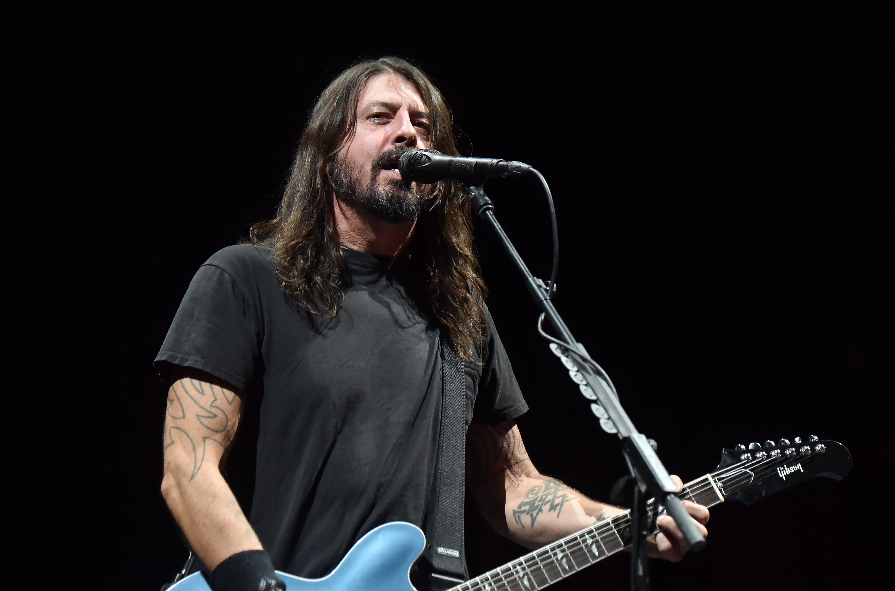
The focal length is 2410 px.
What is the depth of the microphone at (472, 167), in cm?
320.6
